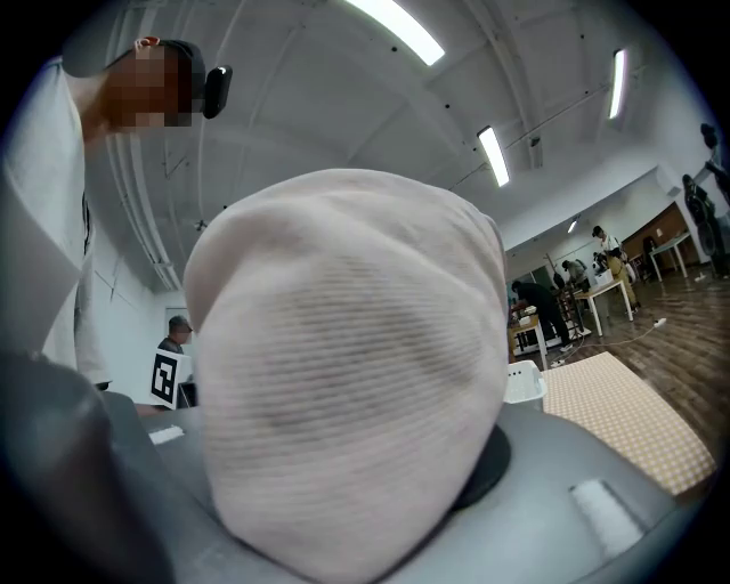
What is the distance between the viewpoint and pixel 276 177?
210.0cm

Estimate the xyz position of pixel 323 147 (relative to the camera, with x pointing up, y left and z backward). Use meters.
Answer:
(2.016, 0.581, -1.906)

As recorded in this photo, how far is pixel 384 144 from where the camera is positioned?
201.5cm

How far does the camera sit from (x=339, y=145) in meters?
1.930

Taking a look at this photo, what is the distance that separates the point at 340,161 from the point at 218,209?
6.973 ft

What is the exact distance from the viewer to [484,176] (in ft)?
8.628

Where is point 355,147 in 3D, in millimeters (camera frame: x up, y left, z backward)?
(2088, 149, -2009)

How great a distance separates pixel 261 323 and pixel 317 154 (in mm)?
2812

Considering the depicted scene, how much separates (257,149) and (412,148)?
2.200 meters

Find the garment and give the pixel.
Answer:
(342, 365)

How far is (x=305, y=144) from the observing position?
1785 millimetres

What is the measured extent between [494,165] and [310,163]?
2485 mm

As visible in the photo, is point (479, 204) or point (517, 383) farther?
point (479, 204)

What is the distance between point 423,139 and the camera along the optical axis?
77.57 inches

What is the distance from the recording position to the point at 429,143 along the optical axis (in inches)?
79.74

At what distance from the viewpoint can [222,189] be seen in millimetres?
1907
